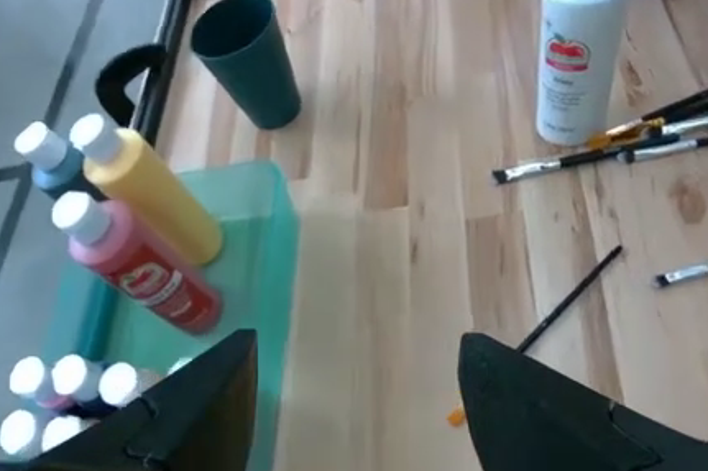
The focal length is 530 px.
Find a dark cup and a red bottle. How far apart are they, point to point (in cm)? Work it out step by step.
Dark cup: pixel (257, 48), depth ≈ 44.4 cm
Red bottle: pixel (119, 246), depth ≈ 33.3 cm
Gap in the image plane ≈ 18.7 cm
Depth gap = 44.4 − 33.3 = 11.1 cm
Straight-line distance = √(gap in the image plane² + depth gap²) = √(18.7² + 11.1²) = 21.7 cm
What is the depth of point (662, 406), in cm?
32.0
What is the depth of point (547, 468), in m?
0.07
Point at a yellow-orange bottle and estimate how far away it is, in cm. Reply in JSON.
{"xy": [130, 173], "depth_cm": 36.9}
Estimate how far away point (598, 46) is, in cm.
33.0
